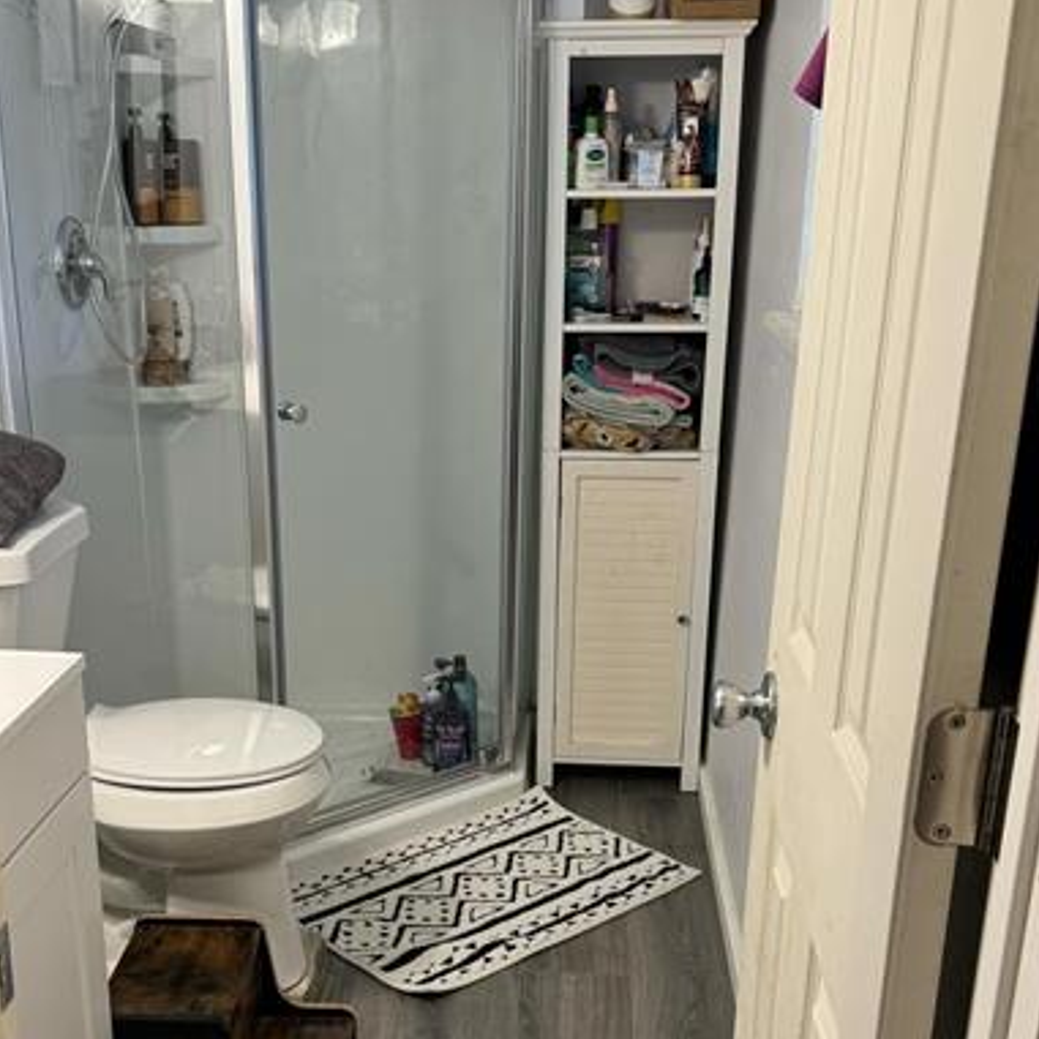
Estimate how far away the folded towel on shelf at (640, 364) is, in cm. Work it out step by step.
Edge pixels: (591, 344), (701, 371)
Physical span ≈ 26.1 cm
Span in the image = √((701 − 591)² + (371 − 344)²) = 113 px
Focal length ≈ 1480 px
Distance = focal length × physical span ÷ span in the image = 1480 × 26.1 ÷ 113 = 341.8 cm
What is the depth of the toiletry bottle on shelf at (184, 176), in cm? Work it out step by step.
Edge pixels: (180, 137), (184, 227)
Physical span ≈ 17.6 cm
Span in the image = √((184 − 180)² + (227 − 137)²) = 90 px
Distance = focal length × physical span ÷ span in the image = 1480 × 17.6 ÷ 90 = 289.4 cm
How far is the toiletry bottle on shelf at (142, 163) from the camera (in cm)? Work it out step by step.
Edge pixels: (140, 113), (142, 228)
Physical span ≈ 22.5 cm
Span in the image = √((142 − 140)² + (228 − 113)²) = 115 px
Distance = focal length × physical span ÷ span in the image = 1480 × 22.5 ÷ 115 = 289.6 cm
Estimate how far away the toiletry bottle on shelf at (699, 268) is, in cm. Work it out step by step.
Edge pixels: (704, 215), (697, 321)
Physical span ≈ 23.7 cm
Span in the image = √((704 − 697)² + (321 − 215)²) = 106 px
Distance = focal length × physical span ÷ span in the image = 1480 × 23.7 ÷ 106 = 330.9 cm
